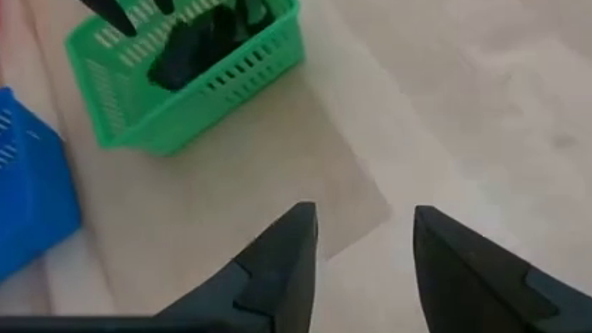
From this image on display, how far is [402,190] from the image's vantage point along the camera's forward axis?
0.886 ft

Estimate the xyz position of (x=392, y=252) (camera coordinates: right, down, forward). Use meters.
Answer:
(0.055, 0.049, 0.261)

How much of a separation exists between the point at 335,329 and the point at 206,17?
227 millimetres

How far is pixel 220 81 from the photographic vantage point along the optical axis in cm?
29.3

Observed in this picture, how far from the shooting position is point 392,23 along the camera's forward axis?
0.307m

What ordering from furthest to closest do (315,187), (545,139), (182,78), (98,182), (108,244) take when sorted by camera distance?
(98,182)
(108,244)
(182,78)
(315,187)
(545,139)

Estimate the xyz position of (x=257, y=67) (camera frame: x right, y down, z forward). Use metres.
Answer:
(-0.025, -0.065, 0.300)

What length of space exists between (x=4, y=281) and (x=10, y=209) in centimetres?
5.6

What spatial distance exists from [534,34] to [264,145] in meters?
0.186

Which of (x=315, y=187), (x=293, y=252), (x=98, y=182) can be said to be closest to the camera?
(x=293, y=252)

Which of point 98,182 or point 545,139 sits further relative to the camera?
point 98,182

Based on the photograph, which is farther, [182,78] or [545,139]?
[182,78]

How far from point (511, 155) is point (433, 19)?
0.351 feet

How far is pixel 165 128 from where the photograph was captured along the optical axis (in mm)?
300

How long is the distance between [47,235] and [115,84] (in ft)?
0.385

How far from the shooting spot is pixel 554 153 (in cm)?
24.4

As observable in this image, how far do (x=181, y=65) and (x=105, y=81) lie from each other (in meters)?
0.066

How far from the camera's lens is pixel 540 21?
270mm

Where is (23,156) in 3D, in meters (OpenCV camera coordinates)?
(-0.179, -0.007, 0.312)

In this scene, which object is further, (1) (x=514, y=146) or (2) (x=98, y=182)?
(2) (x=98, y=182)

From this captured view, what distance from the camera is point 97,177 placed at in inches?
14.16

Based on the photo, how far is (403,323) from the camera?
24.8 cm

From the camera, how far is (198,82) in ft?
0.912
